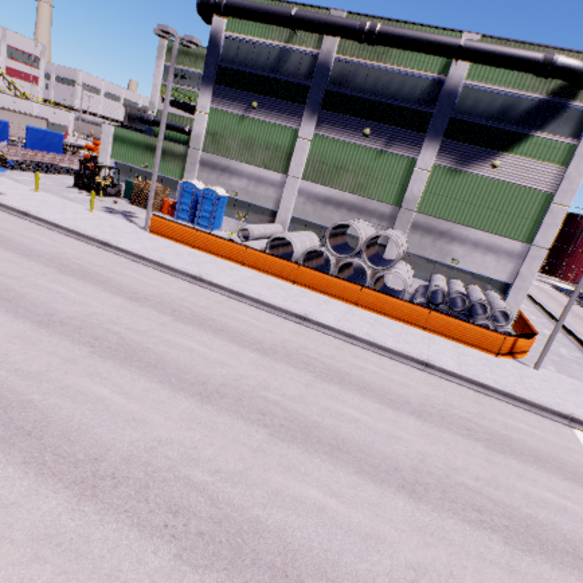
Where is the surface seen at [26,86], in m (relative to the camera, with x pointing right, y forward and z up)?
(-48.93, 80.37, 37.39)

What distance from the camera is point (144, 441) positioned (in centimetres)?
789

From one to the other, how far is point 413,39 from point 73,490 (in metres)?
27.7

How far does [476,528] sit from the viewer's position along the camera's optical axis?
323 inches

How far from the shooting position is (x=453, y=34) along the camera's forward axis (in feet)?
87.0

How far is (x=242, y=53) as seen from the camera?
30571 mm

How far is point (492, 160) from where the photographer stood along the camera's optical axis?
88.0 feet

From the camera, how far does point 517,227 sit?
26904mm

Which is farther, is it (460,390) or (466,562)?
(460,390)

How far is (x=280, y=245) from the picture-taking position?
28.0 meters

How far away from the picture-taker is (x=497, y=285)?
91.2ft

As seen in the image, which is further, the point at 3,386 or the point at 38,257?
the point at 38,257

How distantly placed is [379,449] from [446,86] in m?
24.0

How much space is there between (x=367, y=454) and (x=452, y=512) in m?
2.02

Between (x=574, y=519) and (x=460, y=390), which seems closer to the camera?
(x=574, y=519)

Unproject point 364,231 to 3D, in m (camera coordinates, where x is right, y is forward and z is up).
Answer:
(4.06, 24.66, 3.26)

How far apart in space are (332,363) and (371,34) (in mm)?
21063

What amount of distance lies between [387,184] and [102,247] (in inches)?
715

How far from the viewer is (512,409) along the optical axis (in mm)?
14799

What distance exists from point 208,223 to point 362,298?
14.6 metres

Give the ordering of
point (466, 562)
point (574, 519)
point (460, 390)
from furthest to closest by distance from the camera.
point (460, 390), point (574, 519), point (466, 562)

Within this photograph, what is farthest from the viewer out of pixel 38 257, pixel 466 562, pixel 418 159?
pixel 418 159

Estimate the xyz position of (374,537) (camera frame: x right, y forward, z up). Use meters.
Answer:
(1.43, 7.20, -4.29)
